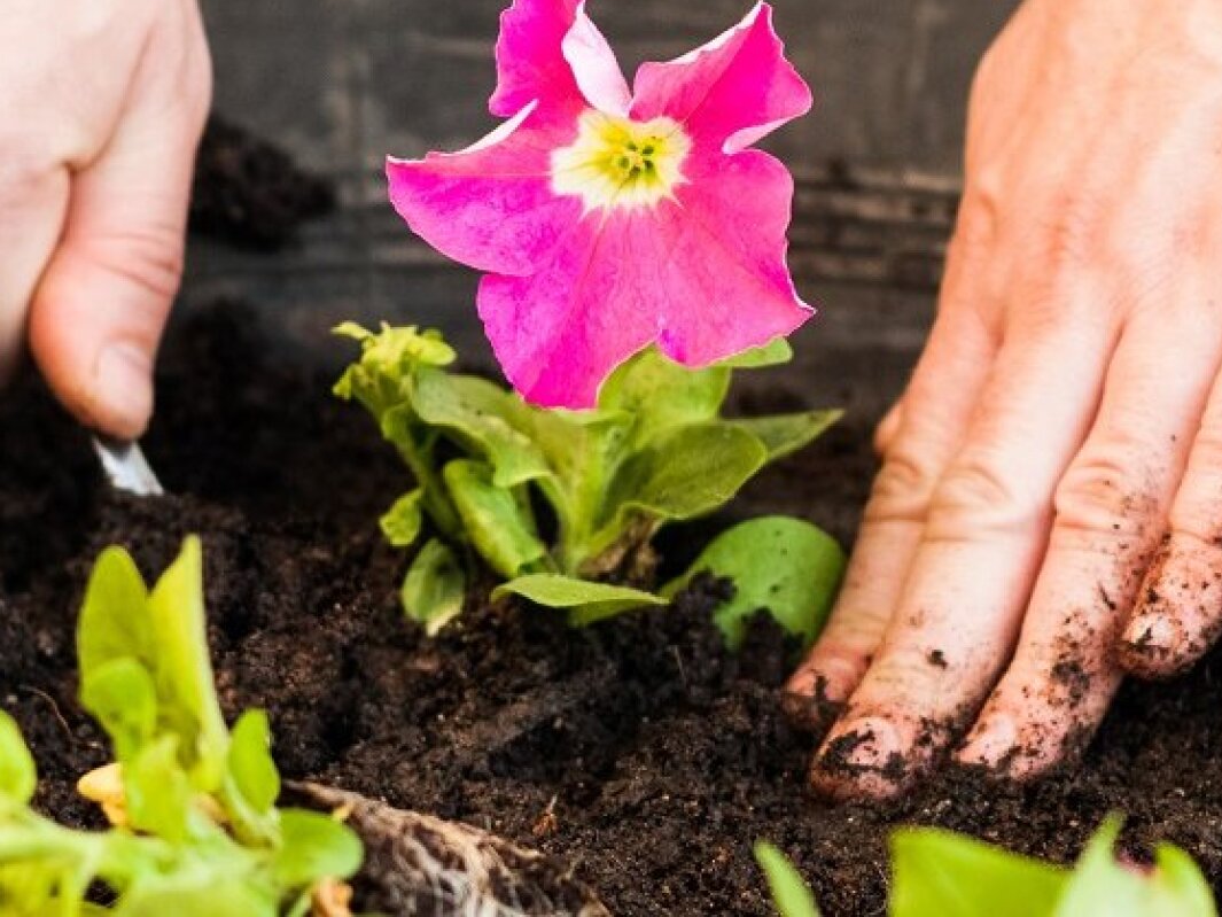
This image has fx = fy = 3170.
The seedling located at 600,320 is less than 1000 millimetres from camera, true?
yes
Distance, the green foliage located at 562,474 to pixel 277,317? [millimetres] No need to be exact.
about 159 millimetres
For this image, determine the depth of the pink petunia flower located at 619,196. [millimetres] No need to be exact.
about 572 millimetres
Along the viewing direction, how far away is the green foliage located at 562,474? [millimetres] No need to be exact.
about 628 millimetres
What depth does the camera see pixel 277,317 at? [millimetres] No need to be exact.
about 766 millimetres
